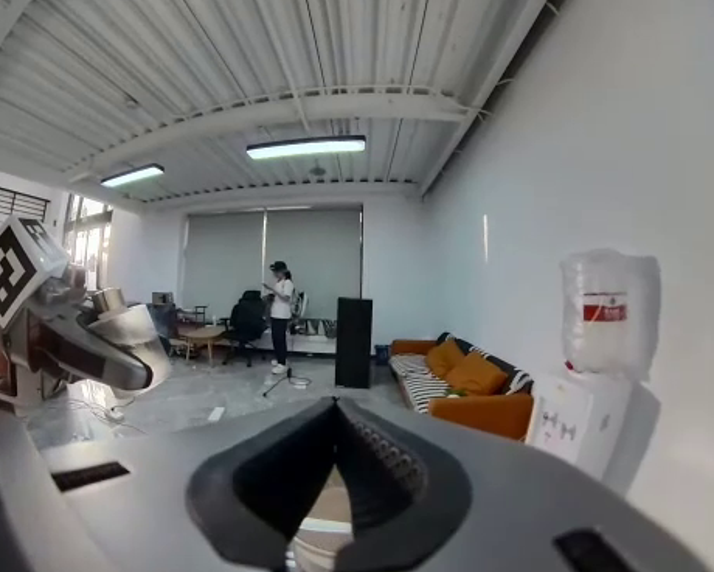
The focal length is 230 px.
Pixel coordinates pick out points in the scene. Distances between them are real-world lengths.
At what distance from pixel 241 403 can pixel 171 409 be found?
0.706 meters

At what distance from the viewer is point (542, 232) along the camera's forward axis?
1.273 m

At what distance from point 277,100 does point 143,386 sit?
8.351 ft

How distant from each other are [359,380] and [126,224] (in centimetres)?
576.6

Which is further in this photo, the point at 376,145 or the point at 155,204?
the point at 155,204

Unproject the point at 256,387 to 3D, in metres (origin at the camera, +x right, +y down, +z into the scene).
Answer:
(-1.170, 1.212, 2.502)

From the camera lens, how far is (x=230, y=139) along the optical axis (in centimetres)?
231.5

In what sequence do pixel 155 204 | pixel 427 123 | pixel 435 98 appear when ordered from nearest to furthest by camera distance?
pixel 435 98, pixel 427 123, pixel 155 204

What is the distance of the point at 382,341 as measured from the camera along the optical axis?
373.2 centimetres

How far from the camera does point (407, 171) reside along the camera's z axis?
340.0cm

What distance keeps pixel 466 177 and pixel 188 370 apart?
13.929 ft

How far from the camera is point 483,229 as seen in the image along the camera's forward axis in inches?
80.21

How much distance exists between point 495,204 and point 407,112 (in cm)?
111.7

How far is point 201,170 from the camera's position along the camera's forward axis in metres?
2.946

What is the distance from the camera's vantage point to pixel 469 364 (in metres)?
1.848

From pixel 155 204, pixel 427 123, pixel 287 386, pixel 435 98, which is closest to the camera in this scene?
pixel 435 98

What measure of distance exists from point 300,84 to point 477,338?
111.61 inches

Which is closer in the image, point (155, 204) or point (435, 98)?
point (435, 98)

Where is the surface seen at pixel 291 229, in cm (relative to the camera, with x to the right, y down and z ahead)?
(-116.1, -101.1, 399.3)

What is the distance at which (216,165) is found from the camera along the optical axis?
289.5 centimetres

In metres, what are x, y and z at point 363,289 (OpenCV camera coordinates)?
(0.115, 0.063, 3.788)

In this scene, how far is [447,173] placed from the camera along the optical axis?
2.838m

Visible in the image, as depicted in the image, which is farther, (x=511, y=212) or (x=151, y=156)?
(x=151, y=156)
